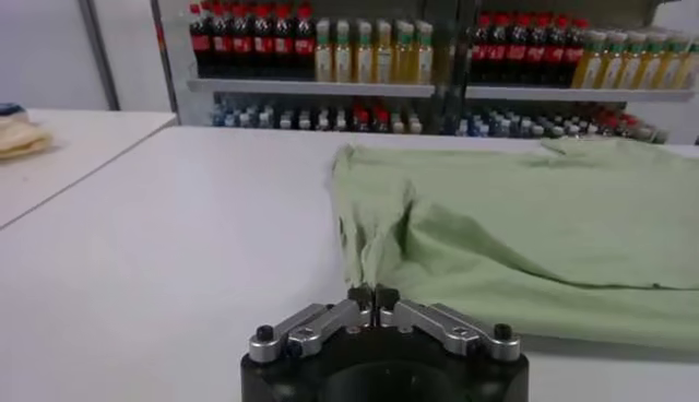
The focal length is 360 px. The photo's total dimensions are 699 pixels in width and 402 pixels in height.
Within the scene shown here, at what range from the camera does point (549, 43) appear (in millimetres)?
1277

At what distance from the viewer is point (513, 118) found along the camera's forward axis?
1.44 meters

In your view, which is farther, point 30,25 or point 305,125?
point 30,25

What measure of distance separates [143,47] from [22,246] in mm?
1979

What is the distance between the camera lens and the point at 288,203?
36.7cm

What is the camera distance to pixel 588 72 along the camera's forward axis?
1.31 m

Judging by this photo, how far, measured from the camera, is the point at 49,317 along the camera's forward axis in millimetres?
226

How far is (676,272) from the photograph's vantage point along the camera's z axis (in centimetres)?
28.4

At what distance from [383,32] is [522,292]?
1201 mm

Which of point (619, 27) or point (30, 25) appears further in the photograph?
point (30, 25)

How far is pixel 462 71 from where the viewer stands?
46.33 inches

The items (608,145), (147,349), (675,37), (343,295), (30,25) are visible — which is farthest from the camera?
(30,25)

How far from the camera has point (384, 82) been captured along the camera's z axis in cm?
131.1

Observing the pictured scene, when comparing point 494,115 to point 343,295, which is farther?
point 494,115

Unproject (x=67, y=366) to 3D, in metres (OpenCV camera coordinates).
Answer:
(-0.158, 0.089, 0.197)

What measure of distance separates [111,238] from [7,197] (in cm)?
15.7

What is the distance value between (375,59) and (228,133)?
881 mm

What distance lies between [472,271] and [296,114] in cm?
132.3

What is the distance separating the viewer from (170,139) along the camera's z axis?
523 millimetres

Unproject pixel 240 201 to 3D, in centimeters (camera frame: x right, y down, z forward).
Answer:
(-11.5, -0.3, 36.8)

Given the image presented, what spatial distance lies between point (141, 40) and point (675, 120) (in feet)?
8.21

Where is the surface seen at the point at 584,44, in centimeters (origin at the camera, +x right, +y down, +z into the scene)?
(83.8, -57.9, 128.3)

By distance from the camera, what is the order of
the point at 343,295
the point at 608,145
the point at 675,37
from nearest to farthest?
the point at 343,295 < the point at 608,145 < the point at 675,37
